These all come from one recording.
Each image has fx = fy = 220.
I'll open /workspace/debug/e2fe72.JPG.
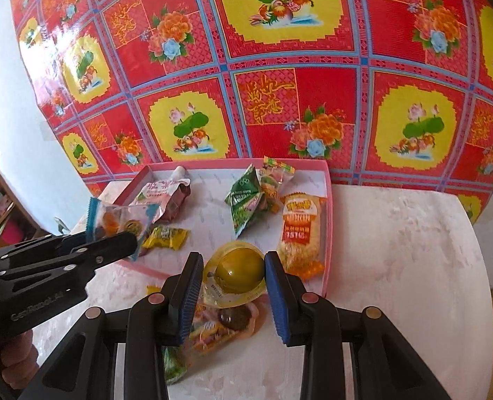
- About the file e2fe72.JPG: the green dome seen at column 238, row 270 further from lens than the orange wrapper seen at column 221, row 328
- no
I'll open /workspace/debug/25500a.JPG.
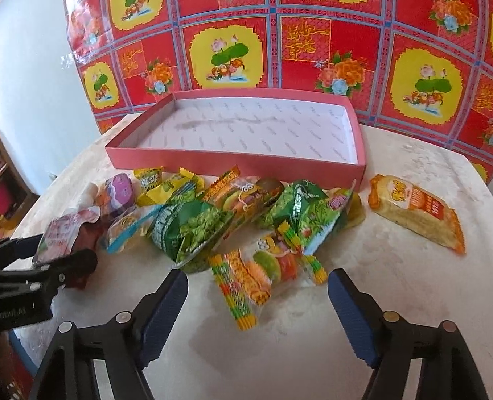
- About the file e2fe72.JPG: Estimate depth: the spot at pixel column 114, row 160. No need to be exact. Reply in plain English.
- It's about 34 cm away.
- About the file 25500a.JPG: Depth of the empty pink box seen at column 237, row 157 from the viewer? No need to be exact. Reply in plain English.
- I'd say 18 cm.
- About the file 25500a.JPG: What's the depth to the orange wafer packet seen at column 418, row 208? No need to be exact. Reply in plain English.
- Its depth is about 14 cm.
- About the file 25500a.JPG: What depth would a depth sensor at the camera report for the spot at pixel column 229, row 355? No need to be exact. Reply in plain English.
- It's roughly 10 cm from the lens.
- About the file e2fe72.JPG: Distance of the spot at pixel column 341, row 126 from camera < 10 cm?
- no
